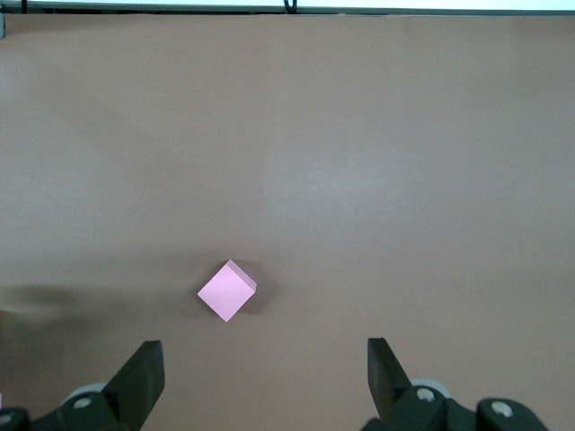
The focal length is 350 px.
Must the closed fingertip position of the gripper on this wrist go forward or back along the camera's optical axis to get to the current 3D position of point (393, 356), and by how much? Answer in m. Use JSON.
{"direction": "back", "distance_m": 0.033}

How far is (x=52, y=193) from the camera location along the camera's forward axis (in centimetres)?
54.8

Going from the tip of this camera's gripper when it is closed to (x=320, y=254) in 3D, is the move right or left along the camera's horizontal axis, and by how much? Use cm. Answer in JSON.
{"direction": "right", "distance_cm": 6.0}

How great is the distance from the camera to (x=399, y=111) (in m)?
0.562

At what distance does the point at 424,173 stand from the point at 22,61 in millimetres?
662

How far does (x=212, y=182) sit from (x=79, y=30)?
31.6 cm

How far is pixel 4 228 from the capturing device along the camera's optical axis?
1.795 ft

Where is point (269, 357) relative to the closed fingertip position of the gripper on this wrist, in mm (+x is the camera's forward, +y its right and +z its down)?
(404, -22, 171)

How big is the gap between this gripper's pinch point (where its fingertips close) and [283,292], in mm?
406

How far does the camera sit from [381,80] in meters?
0.559

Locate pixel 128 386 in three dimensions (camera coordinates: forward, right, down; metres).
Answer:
(0.115, -0.054, 0.057)

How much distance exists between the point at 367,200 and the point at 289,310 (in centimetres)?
21.9

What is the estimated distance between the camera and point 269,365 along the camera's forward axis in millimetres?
568

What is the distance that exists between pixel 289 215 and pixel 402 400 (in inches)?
18.21

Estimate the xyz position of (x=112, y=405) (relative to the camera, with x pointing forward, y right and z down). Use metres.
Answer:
(0.109, -0.056, 0.060)

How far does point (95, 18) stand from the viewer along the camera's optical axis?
54.0cm

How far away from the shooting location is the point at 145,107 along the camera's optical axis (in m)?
0.548

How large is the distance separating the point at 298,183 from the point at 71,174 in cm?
36.2

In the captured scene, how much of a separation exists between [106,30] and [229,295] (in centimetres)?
45.7

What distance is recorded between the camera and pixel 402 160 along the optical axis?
56.4cm

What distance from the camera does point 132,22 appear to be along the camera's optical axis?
0.543 metres

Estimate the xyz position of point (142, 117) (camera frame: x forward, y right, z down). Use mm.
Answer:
(548, -234, -158)
